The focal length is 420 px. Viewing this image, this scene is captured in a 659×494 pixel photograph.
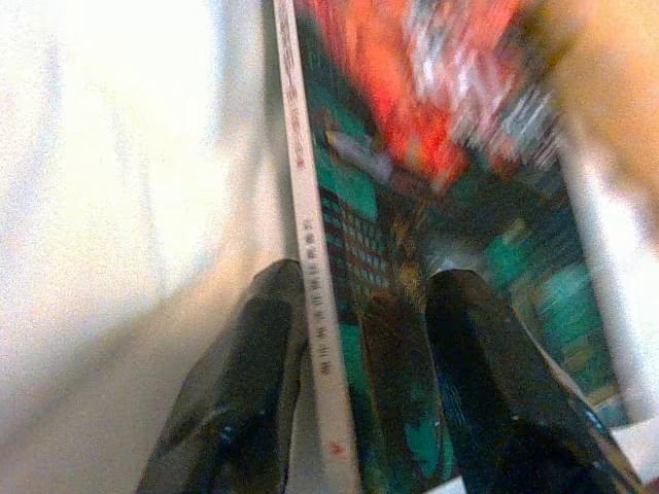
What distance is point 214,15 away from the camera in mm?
116

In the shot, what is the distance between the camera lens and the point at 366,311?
0.099 meters

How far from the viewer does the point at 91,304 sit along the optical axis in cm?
8.1

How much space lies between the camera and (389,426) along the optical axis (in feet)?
0.289

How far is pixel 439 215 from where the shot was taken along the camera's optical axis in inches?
5.33

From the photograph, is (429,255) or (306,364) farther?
(429,255)

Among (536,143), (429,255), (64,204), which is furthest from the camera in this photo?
(536,143)

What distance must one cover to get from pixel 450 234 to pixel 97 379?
105mm

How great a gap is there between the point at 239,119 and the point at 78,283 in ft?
0.184

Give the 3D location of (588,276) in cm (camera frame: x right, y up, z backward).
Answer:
(10.2, -1.0, -16.8)

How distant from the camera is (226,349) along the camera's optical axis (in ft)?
0.233

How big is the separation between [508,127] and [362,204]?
88 millimetres

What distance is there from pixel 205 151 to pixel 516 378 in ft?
0.276

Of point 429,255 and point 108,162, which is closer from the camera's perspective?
point 108,162

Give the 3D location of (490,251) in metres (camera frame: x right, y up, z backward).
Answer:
(0.054, 0.000, -0.145)

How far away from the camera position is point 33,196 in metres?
0.081

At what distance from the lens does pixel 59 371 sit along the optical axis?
0.075 meters

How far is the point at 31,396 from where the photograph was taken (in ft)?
0.238

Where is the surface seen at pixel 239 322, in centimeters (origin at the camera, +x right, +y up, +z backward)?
(-1.8, -1.4, -7.9)

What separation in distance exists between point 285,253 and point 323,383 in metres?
0.034

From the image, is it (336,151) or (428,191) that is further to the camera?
(428,191)

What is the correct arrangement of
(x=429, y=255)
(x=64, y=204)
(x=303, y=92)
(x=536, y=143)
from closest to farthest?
(x=64, y=204), (x=303, y=92), (x=429, y=255), (x=536, y=143)

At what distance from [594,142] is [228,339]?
21.1 cm
